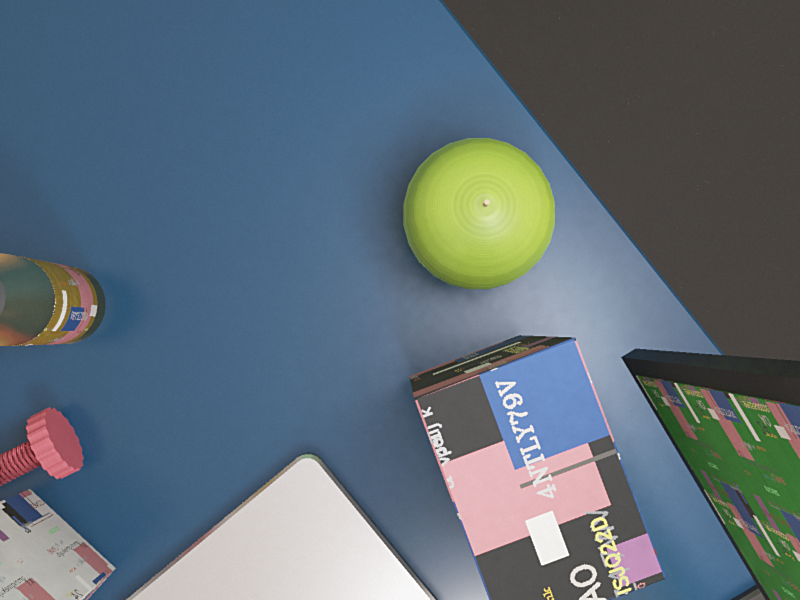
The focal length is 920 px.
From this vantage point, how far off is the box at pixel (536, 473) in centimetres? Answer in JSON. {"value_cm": 36.2}
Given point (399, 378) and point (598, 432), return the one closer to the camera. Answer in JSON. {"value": "point (598, 432)"}
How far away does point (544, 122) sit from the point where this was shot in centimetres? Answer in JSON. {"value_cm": 141.5}
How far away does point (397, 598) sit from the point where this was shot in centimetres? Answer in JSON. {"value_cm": 51.7}
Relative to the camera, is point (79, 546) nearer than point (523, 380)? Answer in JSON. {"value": false}
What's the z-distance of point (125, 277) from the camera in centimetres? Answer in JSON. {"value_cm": 53.5}
